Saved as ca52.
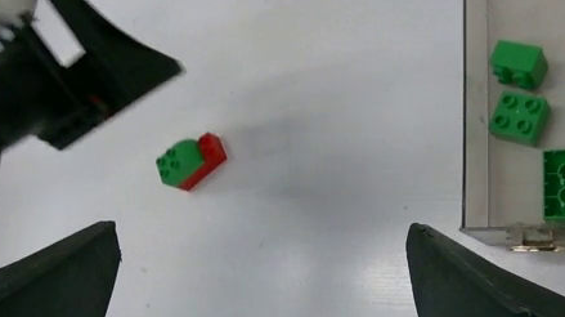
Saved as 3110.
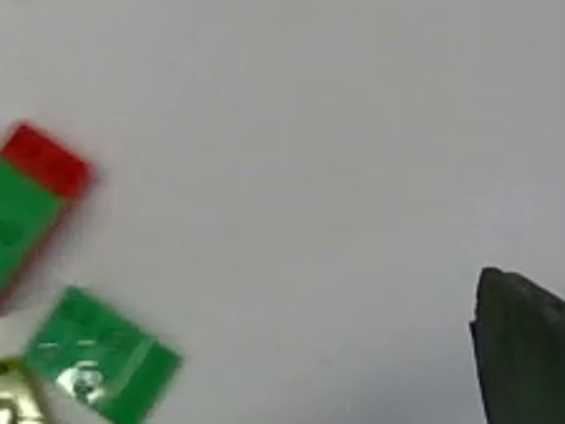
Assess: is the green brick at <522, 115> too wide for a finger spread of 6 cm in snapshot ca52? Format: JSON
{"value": false}
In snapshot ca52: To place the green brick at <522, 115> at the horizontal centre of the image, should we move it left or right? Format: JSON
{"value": "left"}
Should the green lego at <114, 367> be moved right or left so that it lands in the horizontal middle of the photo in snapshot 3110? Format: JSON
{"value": "right"}
